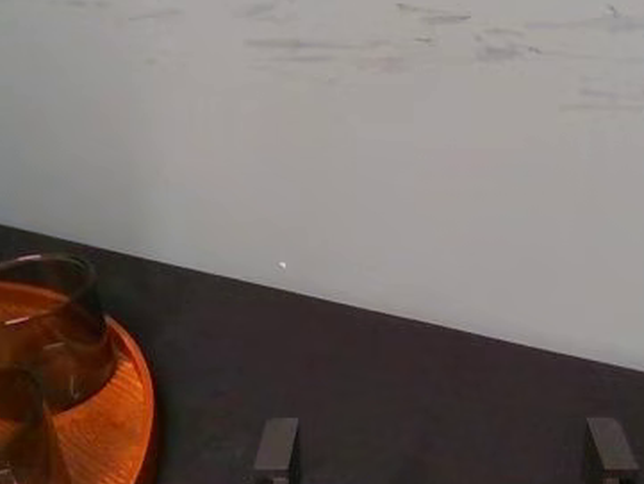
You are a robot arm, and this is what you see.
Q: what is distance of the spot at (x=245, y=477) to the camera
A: 33.5 cm
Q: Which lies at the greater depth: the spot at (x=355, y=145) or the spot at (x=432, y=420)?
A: The spot at (x=355, y=145)
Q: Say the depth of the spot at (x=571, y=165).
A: 36.1 cm
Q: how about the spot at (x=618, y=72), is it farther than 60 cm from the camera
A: No
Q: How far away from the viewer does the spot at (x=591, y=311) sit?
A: 38.9 cm
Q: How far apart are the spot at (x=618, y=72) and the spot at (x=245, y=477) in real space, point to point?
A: 26.4 cm
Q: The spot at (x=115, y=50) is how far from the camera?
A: 48.7 cm
